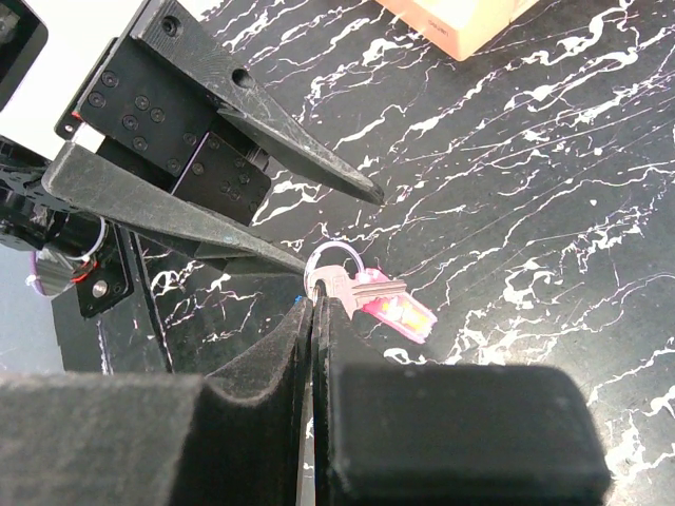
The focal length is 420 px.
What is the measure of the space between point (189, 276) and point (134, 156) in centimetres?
28.3

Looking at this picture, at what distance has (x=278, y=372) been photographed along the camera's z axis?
78 mm

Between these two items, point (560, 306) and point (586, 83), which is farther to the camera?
point (586, 83)

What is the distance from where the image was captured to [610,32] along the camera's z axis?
38.9 centimetres

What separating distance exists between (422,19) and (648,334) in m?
0.364

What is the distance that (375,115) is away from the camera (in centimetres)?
44.2

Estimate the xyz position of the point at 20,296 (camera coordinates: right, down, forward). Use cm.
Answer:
(-40.6, 5.1, 52.4)

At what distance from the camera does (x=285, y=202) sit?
17.34 inches

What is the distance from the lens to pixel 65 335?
0.477 m

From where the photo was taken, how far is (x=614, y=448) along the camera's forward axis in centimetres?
28.3

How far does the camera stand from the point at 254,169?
0.741 feet

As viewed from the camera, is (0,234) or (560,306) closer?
(560,306)

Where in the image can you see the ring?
(332,260)

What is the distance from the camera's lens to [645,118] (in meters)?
0.351

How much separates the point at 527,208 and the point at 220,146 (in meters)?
0.269

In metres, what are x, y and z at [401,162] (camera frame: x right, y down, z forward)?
(0.063, -0.093, 0.412)

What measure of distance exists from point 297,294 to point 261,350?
0.307m

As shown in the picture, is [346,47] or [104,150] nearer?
[104,150]

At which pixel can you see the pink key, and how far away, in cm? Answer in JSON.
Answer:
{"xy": [399, 307], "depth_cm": 19.3}
